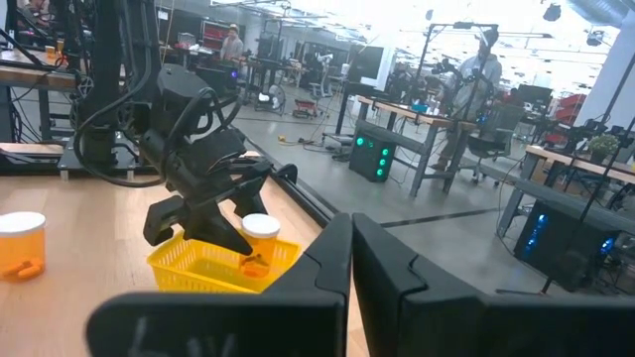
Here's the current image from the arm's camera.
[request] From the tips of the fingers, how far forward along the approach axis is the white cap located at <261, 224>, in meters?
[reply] 0.26 meters.
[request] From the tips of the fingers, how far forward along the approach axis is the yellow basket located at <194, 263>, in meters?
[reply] 0.27 meters.
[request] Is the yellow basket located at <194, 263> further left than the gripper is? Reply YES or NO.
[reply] YES.
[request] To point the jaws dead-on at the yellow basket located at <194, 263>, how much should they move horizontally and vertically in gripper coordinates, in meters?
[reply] 0.18 meters left, 0.21 meters down.
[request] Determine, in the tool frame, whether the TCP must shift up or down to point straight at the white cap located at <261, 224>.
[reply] Down.
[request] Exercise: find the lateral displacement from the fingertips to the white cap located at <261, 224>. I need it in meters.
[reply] 0.08 meters left.
